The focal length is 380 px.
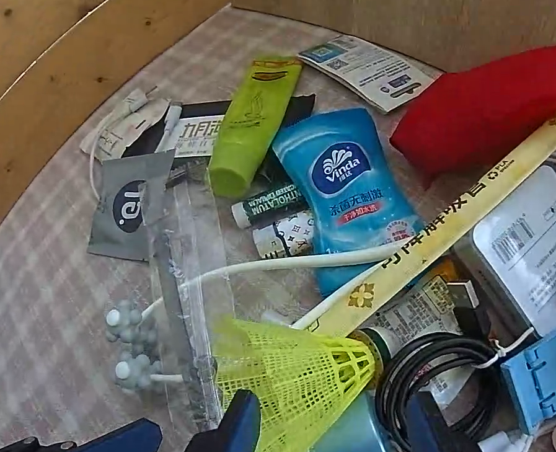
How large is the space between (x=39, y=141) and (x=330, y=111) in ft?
0.945

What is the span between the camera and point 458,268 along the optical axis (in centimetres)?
16.7

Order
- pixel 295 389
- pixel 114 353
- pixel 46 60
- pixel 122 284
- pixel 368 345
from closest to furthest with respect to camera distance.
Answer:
1. pixel 295 389
2. pixel 368 345
3. pixel 114 353
4. pixel 122 284
5. pixel 46 60

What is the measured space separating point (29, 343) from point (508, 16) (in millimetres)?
405

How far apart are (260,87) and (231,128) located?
5.4 centimetres

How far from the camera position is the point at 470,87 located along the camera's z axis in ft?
0.581

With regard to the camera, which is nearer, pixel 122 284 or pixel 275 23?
pixel 122 284

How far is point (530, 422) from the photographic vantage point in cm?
12.0

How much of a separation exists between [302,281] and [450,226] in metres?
0.086

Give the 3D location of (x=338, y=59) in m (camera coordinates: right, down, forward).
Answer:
(0.042, -0.131, 0.276)

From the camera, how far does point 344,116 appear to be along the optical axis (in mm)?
229

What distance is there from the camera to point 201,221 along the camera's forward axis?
232mm

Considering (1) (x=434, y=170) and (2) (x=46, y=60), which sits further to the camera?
(2) (x=46, y=60)

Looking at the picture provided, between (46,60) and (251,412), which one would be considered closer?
(251,412)

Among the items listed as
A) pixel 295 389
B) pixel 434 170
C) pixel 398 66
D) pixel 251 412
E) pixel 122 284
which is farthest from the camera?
pixel 398 66

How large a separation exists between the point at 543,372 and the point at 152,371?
0.181 metres

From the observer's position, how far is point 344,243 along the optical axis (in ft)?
0.628

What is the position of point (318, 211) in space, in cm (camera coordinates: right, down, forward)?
(2.1, -0.8, 20.0)

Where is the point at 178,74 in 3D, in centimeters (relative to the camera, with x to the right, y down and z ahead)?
(-9.7, -14.8, 34.0)

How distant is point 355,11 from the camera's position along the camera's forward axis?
0.280 meters

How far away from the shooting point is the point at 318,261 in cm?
18.0

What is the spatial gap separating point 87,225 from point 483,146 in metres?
0.274

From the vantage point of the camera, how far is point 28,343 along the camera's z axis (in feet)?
0.797
